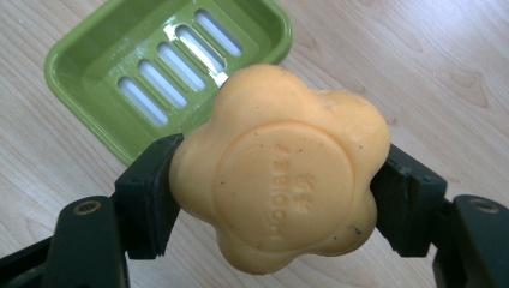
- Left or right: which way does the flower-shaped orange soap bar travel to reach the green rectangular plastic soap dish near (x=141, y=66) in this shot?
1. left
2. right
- 1
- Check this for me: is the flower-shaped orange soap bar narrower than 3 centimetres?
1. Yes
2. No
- 2
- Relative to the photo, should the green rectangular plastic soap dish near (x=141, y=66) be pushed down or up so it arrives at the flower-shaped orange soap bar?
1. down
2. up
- 1
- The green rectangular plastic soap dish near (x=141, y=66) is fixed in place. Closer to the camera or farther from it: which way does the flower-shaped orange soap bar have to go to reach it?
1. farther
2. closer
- 1
